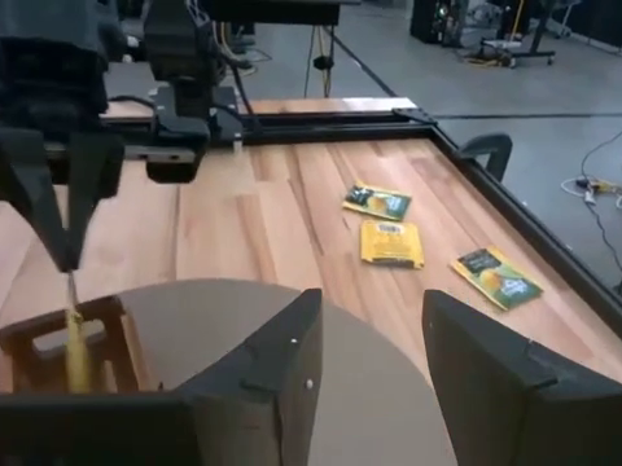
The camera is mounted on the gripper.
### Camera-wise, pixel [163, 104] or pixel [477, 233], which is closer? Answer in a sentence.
Pixel [477, 233] is the nearer one.

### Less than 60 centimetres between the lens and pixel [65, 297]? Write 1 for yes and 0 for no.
1

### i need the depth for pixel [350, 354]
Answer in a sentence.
I'd say 33.8 centimetres.

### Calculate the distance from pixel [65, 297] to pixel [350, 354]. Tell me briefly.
Around 25.2 centimetres, point to point.

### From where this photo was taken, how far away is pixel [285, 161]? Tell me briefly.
59.3 centimetres from the camera.

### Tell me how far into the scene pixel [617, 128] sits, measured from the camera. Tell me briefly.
300.4 centimetres or so.

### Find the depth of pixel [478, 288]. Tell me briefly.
Roughly 40.4 centimetres.

